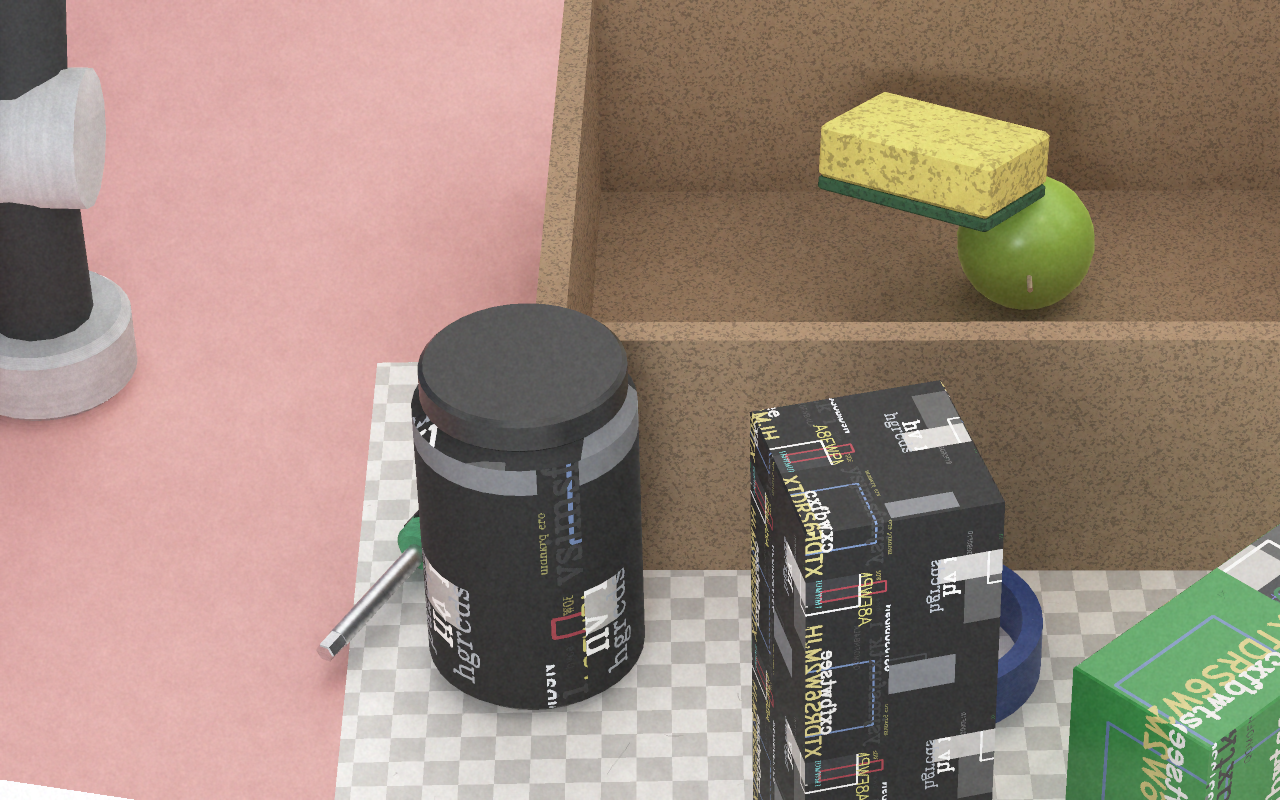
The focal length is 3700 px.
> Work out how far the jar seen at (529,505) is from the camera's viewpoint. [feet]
4.7 ft.
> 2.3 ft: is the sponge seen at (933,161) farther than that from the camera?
Yes.
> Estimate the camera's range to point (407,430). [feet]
5.4 ft.
